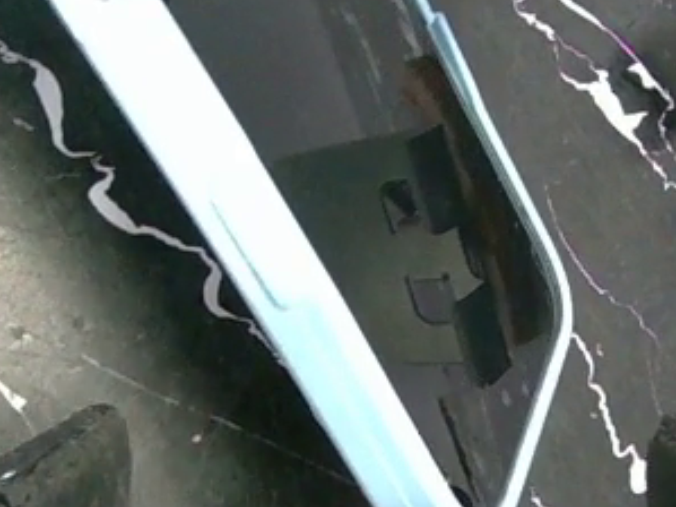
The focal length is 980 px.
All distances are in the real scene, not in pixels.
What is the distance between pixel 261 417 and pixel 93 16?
0.08 m

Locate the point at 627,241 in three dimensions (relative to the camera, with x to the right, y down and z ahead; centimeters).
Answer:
(6.2, -0.3, 20.8)

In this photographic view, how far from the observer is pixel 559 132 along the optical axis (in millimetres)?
205

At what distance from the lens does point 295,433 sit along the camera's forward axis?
17.0 cm

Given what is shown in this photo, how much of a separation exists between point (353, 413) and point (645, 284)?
0.11 metres

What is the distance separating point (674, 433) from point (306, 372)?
0.06 metres

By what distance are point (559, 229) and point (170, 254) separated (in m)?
0.08

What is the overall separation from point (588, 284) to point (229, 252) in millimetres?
107

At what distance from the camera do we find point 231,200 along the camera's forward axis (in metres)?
0.12

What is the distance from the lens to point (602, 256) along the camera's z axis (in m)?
0.20

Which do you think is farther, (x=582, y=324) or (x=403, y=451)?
(x=582, y=324)

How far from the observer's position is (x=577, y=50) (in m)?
0.21

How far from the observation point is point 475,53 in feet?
0.66

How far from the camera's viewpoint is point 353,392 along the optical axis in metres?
0.12

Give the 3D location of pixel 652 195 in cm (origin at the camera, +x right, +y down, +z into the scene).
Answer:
(6.9, -1.3, 21.3)

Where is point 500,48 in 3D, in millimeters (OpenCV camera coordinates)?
(34, -42, 203)

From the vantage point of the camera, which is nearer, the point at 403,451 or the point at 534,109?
the point at 403,451

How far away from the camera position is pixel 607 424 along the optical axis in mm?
197

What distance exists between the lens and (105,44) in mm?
112
